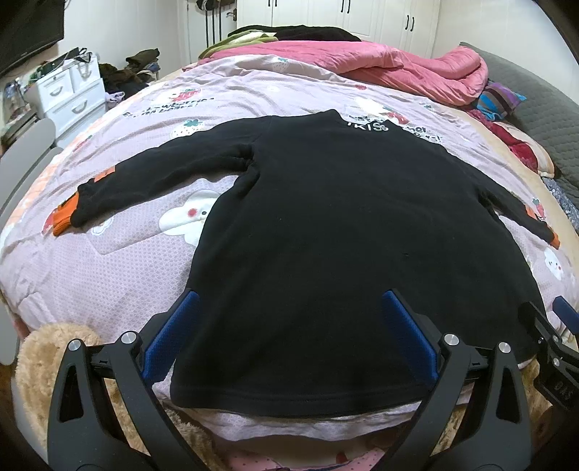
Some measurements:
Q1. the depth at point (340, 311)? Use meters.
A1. 0.154 meters.

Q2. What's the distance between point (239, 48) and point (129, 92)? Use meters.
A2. Estimated: 0.988 meters.

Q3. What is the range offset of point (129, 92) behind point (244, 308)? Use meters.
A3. Point (129, 92) is farther by 0.908 meters.

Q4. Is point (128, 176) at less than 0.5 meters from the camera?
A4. Yes.

